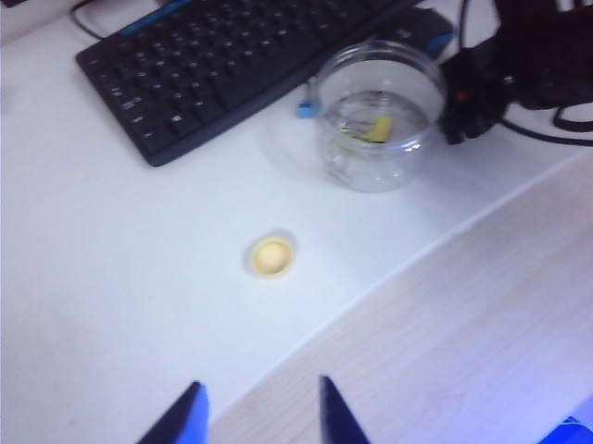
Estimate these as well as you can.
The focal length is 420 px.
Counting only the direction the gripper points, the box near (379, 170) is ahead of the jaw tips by 239 mm.
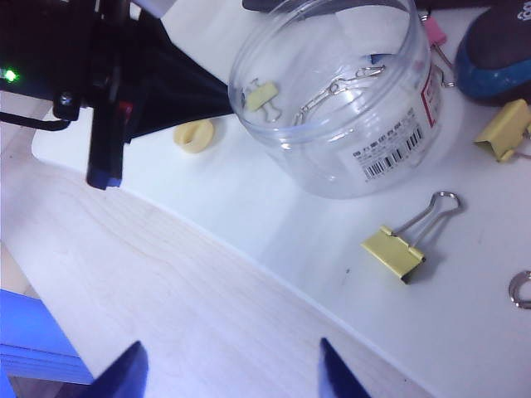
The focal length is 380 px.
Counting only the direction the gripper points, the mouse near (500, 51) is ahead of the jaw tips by 118 mm.
